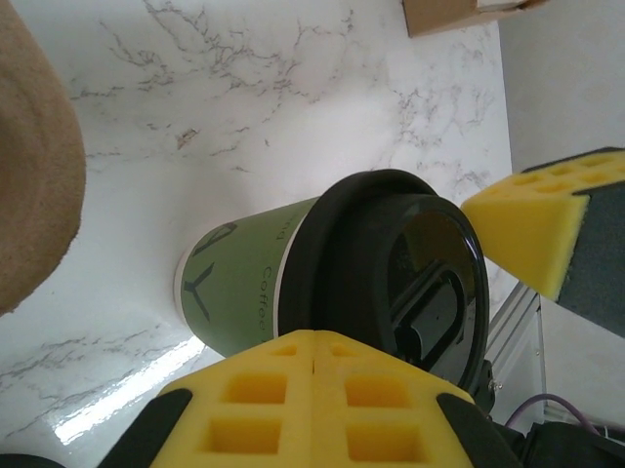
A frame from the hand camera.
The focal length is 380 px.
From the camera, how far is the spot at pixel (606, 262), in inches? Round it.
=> Depth: 4 in.
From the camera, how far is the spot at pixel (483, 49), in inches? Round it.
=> Depth: 16 in.
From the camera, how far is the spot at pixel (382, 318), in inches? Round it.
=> Depth: 4 in.
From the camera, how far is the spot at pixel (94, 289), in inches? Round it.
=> Depth: 6 in.
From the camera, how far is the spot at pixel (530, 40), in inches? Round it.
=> Depth: 19 in.
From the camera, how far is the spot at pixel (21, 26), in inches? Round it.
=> Depth: 3 in.
